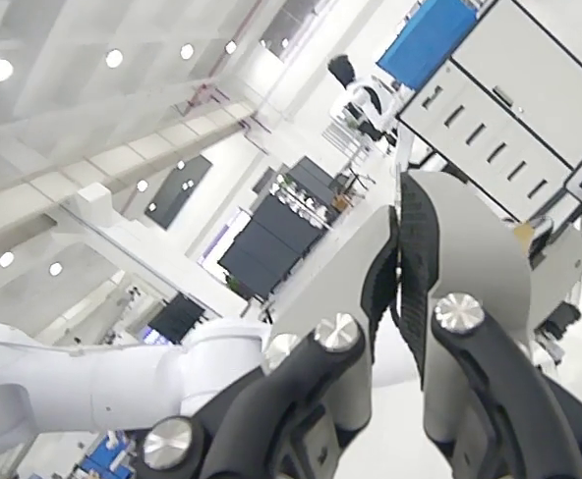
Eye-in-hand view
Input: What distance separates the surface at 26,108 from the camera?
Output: Looks like 484.4 cm.
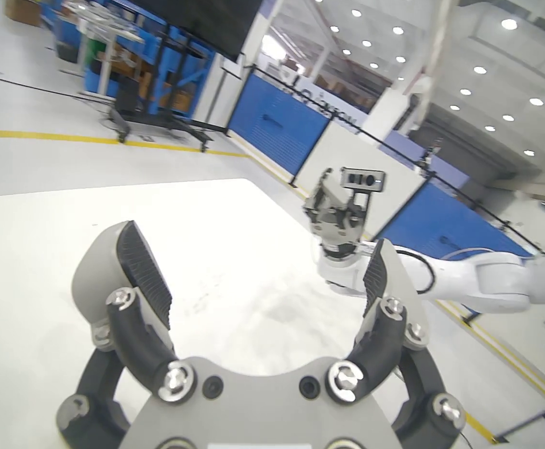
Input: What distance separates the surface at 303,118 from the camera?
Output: Looks like 321.9 cm.
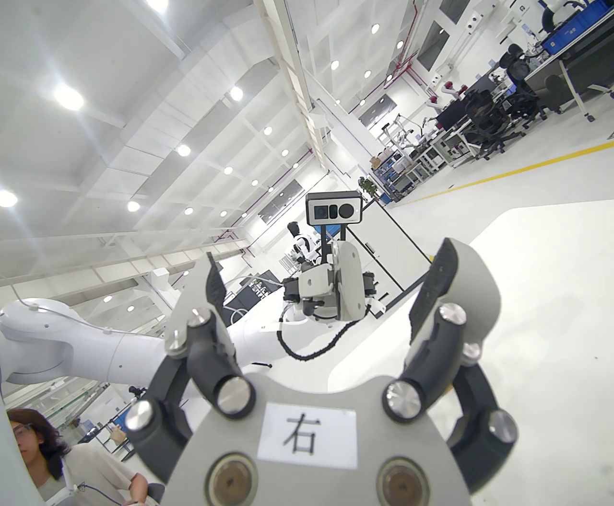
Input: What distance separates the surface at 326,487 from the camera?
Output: Looks like 4.3 cm.
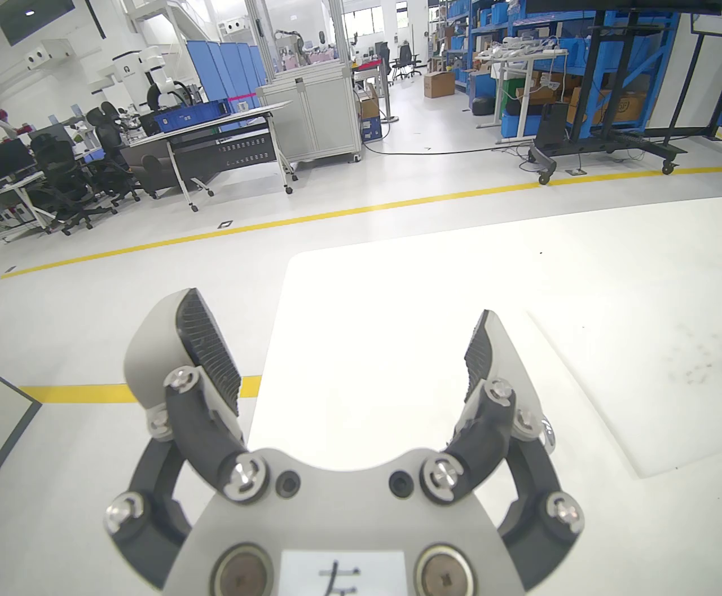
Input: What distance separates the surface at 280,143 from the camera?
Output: Looks like 304.5 cm.
